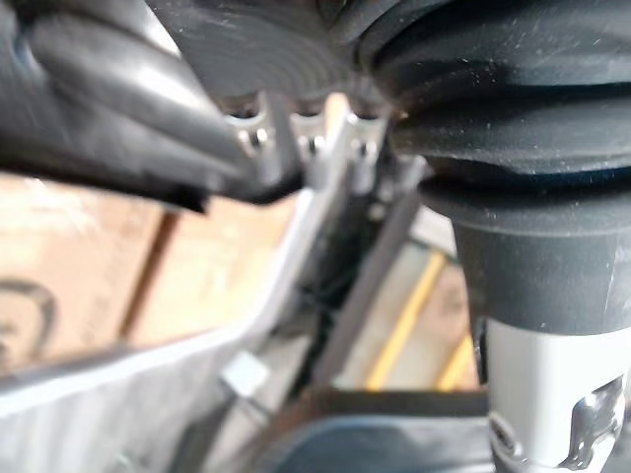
| deeper object, pixel (463,256) vs pixel (459,71) | pixel (463,256) |
| estimated depth of pixel (475,169) (centimeters) | 6.4 |
| pixel (231,76) distance to camera (centimeters) | 9.0 |
| farther from lens, pixel (541,396) or pixel (85,29) | pixel (85,29) |
| viewer distance to pixel (371,60) (centimeters) | 6.7 |
| est. distance pixel (231,76) to pixel (475,169) (centimeters) | 7.4 |
